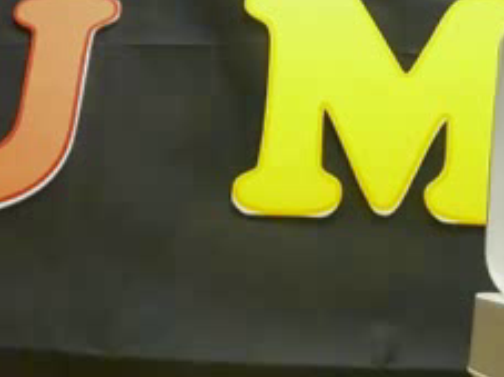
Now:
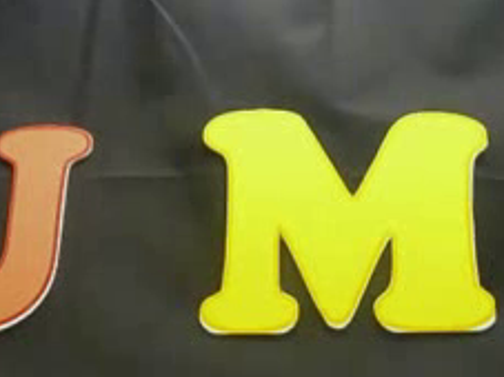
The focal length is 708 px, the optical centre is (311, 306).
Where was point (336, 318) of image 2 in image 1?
[382, 203]
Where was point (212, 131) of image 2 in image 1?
out of view
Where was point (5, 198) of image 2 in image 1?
[22, 65]
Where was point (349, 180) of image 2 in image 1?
[403, 57]
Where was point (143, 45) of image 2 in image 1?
out of view
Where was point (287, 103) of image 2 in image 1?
out of view
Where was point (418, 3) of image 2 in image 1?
out of view
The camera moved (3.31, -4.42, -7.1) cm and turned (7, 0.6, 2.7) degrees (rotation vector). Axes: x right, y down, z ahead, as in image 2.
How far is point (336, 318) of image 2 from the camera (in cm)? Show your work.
In image 1: (382, 203)
Lens distortion: too large to triangulate
Depth ≈ 76.4 cm
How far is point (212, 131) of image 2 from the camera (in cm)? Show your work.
In image 1: out of view, so can't triangulate
Depth ≈ 77.6 cm
